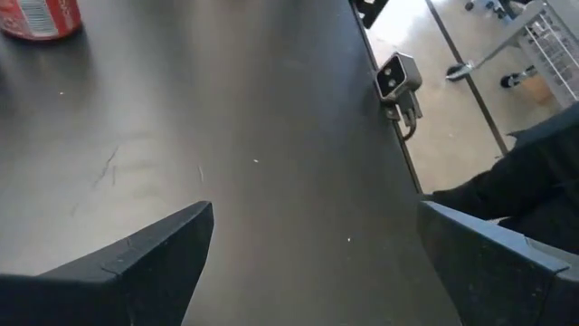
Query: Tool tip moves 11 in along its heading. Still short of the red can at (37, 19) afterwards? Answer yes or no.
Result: no
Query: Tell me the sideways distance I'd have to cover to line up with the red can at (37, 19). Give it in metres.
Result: left 0.218
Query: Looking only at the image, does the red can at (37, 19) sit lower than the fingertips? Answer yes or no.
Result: no
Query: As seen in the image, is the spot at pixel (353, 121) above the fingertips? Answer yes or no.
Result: yes
